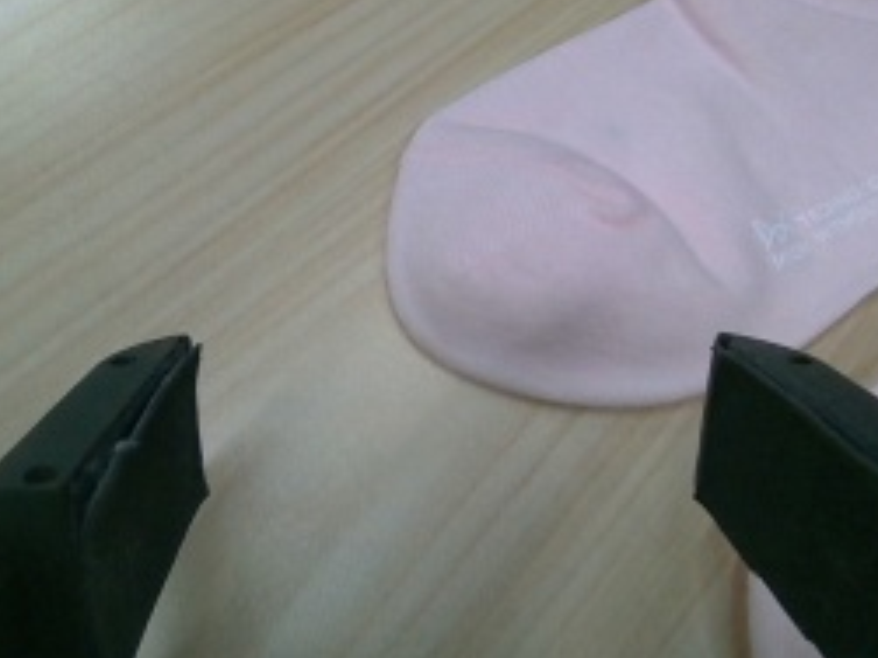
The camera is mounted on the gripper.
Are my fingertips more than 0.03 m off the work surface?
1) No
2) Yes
1
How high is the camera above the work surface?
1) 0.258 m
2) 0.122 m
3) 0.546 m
2
